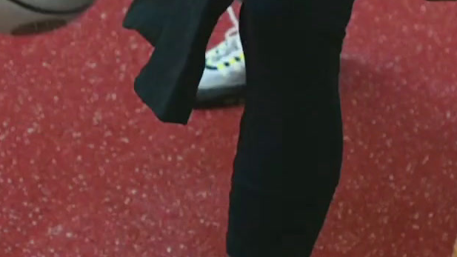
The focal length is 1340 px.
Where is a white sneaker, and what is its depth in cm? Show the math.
Position in the image: (224, 69)
Edge pixels: (214, 101), (232, 9)
Size in the image = √((232 - 214)² + (101 - 9)²) = 94 px
Actual size ≈ 14.2 cm
Depth = focal length · actual size / size in the image = 1340 · 14.2 / 94 = 202.4 cm
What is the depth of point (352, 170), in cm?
191.7
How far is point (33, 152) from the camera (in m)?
1.92
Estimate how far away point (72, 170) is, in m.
1.90
